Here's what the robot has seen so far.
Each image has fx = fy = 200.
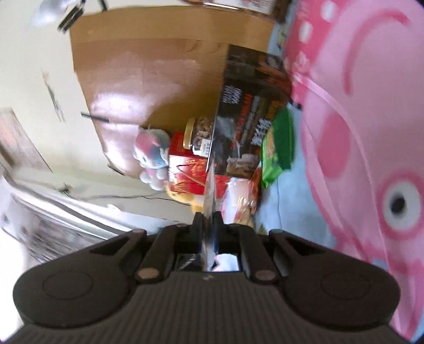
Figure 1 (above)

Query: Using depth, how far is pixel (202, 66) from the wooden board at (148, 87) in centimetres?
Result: 17.4
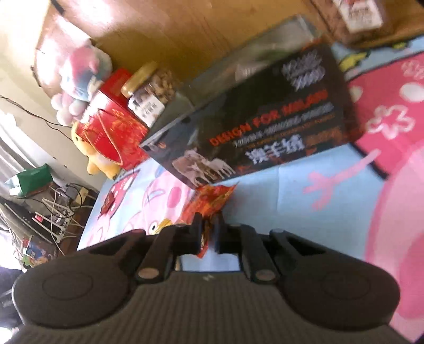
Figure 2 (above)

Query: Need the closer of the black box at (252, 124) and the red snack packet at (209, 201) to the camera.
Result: black box
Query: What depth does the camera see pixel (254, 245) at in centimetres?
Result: 7.4
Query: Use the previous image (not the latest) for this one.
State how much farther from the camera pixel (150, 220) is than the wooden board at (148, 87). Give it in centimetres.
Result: 51.4
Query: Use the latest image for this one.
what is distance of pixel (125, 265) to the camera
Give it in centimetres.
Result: 6.1
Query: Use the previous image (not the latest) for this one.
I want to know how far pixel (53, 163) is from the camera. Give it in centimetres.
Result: 95.2
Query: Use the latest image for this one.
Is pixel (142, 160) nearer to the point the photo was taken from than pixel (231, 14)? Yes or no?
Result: no
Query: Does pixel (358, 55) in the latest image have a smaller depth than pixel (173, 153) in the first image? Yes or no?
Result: yes
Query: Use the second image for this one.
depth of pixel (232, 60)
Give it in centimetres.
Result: 21.3
